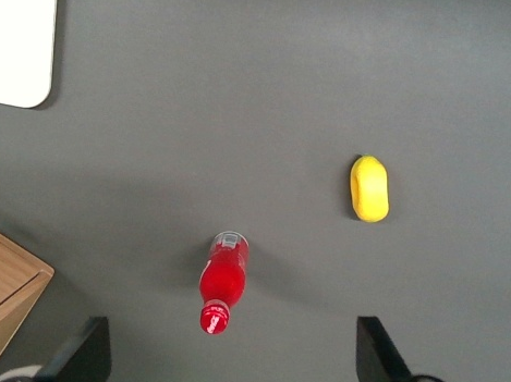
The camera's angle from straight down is 14°.
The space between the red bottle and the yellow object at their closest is 5.7 in.
